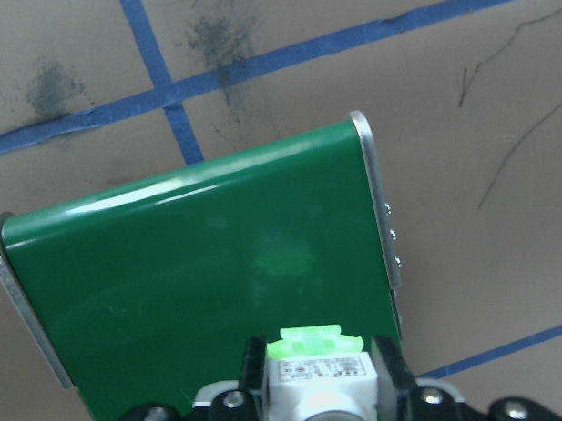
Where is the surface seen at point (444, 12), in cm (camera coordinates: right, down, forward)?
(9.0, -10.9, 22.8)

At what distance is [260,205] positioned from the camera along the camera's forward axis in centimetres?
17.4

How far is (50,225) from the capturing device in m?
0.17

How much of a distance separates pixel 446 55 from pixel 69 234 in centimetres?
21.3

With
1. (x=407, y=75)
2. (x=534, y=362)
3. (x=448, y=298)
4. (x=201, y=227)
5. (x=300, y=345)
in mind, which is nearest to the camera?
(x=300, y=345)

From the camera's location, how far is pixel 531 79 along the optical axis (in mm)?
247

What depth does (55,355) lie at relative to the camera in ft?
0.60

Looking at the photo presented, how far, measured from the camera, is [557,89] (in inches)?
9.88

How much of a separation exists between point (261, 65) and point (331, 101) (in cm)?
4.3

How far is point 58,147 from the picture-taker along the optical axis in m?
0.22

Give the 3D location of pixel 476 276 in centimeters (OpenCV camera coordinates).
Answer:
(13.4, 4.5, 28.6)

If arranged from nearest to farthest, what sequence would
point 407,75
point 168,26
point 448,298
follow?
1. point 168,26
2. point 407,75
3. point 448,298

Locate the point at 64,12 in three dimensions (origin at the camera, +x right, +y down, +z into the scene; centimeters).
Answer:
(-10.5, -9.6, 20.4)

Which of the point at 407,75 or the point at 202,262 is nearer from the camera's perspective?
the point at 202,262

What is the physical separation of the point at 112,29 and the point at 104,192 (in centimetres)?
9.0

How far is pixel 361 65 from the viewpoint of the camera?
231 mm

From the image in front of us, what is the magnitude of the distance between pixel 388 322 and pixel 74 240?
0.14 meters

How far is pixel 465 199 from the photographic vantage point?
0.872 ft

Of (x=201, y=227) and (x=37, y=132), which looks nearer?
(x=201, y=227)

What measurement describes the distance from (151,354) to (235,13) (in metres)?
0.17

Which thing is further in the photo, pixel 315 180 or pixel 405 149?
pixel 405 149

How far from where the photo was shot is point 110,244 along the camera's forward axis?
0.561 ft
